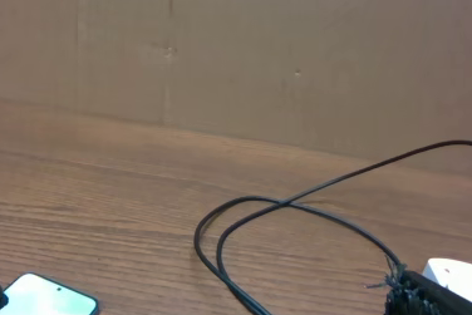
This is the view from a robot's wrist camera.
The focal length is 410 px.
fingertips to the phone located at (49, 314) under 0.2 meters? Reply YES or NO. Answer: NO.
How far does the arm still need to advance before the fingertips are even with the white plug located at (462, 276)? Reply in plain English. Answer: The along-axis distance from the fingertips to the white plug located at (462, 276) works out to 195 millimeters.
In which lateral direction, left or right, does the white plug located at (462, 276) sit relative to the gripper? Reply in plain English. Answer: Aligning the TCP with the white plug located at (462, 276) requires a shift to the right.
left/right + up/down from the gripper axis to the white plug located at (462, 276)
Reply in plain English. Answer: To center the white plug located at (462, 276) on the tool axis, the gripper moves 227 millimeters right and 177 millimeters down.
